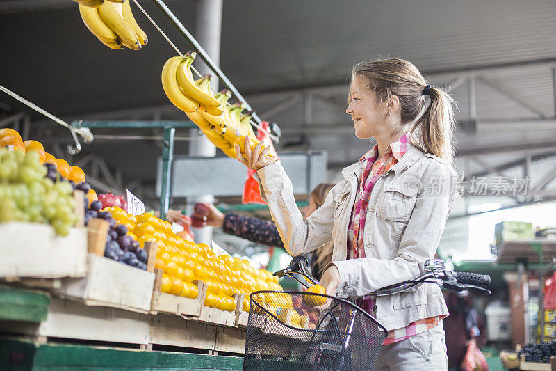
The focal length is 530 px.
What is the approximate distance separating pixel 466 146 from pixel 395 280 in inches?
483

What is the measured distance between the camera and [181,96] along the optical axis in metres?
2.69

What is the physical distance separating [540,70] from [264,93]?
4.67 metres

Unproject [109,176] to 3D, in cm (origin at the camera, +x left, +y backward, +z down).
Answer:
(422, -1331, -23)

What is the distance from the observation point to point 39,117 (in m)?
10.7

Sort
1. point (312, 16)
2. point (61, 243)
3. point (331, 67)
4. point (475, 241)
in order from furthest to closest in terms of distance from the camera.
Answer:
point (475, 241), point (331, 67), point (312, 16), point (61, 243)

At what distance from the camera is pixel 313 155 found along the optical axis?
15.7ft

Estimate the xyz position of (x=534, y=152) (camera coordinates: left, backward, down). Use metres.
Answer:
(-6.24, -12.91, -0.81)

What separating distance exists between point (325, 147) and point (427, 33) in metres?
5.19

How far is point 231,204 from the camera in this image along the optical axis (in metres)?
5.61

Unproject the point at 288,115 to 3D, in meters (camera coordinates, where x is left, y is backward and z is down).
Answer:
(-0.20, -10.77, -1.41)

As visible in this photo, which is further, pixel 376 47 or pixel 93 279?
pixel 376 47

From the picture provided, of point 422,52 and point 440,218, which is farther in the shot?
point 422,52

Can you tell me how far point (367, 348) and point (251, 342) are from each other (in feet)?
0.98

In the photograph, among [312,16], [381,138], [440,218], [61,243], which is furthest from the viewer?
[312,16]

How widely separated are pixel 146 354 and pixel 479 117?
10590 millimetres

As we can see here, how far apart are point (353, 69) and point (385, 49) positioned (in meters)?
6.32

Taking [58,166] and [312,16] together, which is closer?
[58,166]

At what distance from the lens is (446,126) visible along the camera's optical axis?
190cm

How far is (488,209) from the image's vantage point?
16.6 metres

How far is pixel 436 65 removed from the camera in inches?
344

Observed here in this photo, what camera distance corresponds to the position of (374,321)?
51.2 inches

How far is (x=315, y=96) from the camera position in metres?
9.50
